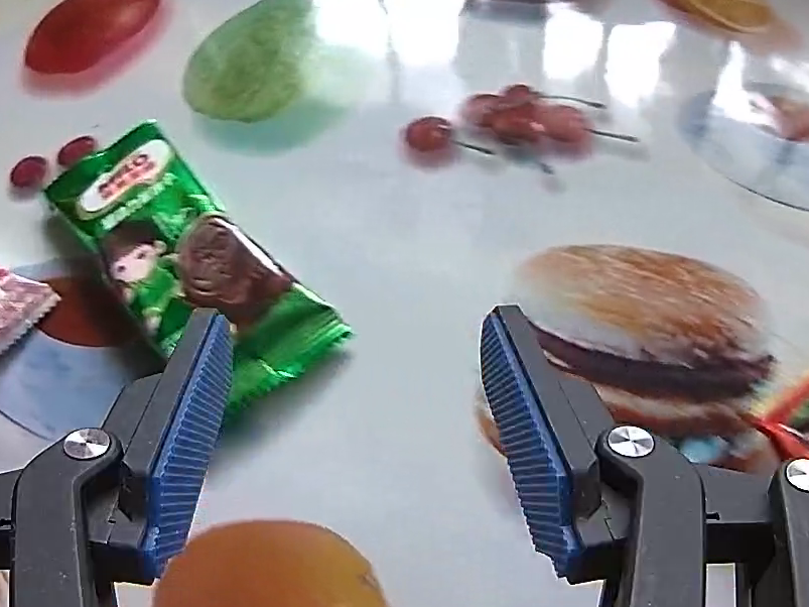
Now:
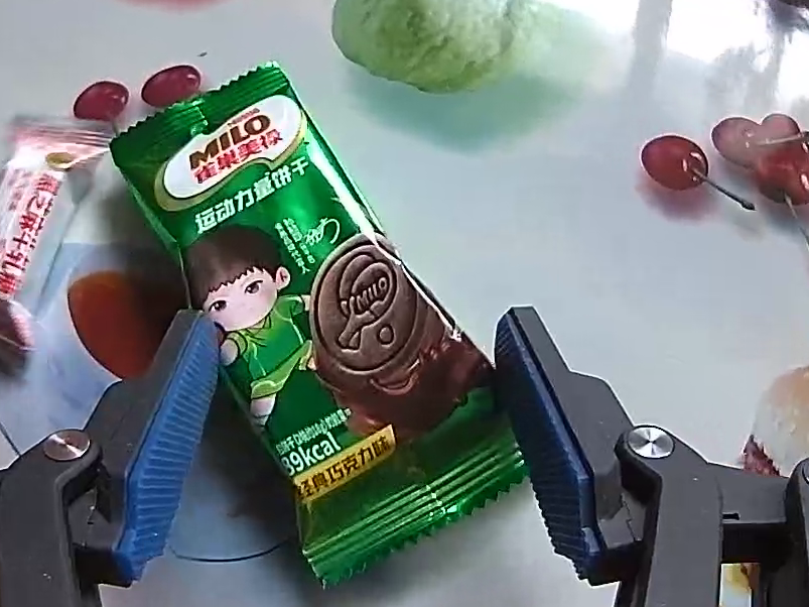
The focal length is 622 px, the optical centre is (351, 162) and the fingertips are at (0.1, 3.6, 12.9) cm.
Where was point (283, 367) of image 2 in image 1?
[163, 298]
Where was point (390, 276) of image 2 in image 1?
[226, 234]
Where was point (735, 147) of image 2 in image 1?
[479, 115]
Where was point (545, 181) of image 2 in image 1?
[333, 165]
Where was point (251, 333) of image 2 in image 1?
[142, 282]
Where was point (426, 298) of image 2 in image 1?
[251, 245]
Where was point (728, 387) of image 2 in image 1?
[481, 277]
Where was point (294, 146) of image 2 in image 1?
[165, 169]
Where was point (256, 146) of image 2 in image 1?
[140, 173]
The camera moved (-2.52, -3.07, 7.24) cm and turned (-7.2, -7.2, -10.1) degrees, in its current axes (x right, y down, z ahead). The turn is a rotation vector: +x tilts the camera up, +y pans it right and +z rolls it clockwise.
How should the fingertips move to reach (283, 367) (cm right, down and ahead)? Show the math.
In image 1: (163, 298)
Lens distortion: small
Corrected for the turn = (163, 298) rotated by (7.2, 7.2, 10.1) degrees = (235, 189)
Parallax in y = 189 - 367 = -178 px
Pixels from centre = 189 - 162 = 27 px
Depth = (focal length × move down - pixels from centre × move ahead) / parallax = (622 × (-3.07) - 27 × 7.24) / (-178) = (-1909.54 - 195.48) / (-178) = -2105.02 / (-178) = 11.8 cm
Right of the camera ≈ -1.3 cm
Down from the camera ≈ 4.1 cm
Offset = (right, down, depth) - fingertips = (-1.3, 4.1, 11.8) - (0.1, 3.6, 12.9) = (-1.4, 0.5, -1.1) cm
Between the fingers? yes
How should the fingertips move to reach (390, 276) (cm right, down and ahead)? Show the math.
In image 1: (226, 234)
Lens distortion: small
Corrected for the turn = (226, 234) rotated by (7.2, 7.2, 10.1) degrees = (302, 140)
Parallax in y = 140 - 276 = -136 px
Pixels from centre = 140 - 162 = -22 px
Depth = (focal length × move down - pixels from centre × move ahead) / parallax = (622 × (-3.07) - (-22) × 7.24) / (-136) = (-1909.54 - (-159.28)) / (-136) = -1750.26 / (-136) = 12.9 cm
Right of the camera = (x - centre x) × depth / focal length = (390 - 351) × 12.9 / 622 = 0.8 cm
Down from the camera = (y - centre y) × depth / focal length = (276 - 162) × 12.9 / 622 = 2.4 cm
Offset = (right, down, depth) - fingertips = (0.8, 2.4, 12.9) - (0.1, 3.6, 12.9) = (0.7, -1.2, 0.0) cm
Between the fingers? maybe
